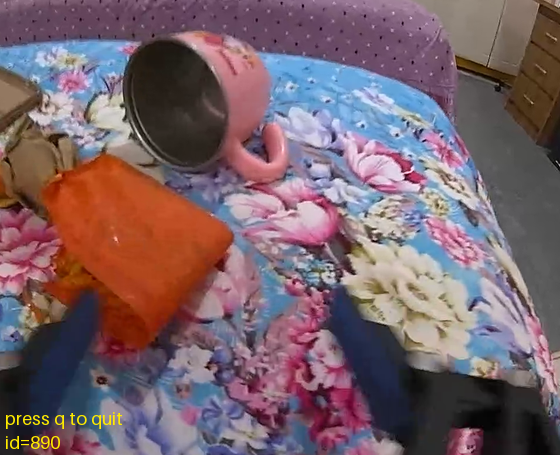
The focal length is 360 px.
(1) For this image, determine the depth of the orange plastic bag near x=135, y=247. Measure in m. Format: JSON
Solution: {"value_m": 0.129}
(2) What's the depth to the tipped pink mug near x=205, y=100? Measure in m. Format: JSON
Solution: {"value_m": 0.199}
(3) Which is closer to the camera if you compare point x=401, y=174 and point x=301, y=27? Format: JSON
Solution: {"value": "point x=401, y=174"}
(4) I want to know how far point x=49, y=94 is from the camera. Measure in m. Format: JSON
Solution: {"value_m": 0.231}
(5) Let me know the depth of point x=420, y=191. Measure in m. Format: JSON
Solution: {"value_m": 0.212}
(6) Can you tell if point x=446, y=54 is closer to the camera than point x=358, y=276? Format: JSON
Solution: {"value": false}
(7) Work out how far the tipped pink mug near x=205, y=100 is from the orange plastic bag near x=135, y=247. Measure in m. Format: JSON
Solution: {"value_m": 0.109}
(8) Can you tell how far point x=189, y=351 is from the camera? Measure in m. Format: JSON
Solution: {"value_m": 0.132}
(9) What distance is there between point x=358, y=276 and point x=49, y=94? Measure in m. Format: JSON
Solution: {"value_m": 0.261}
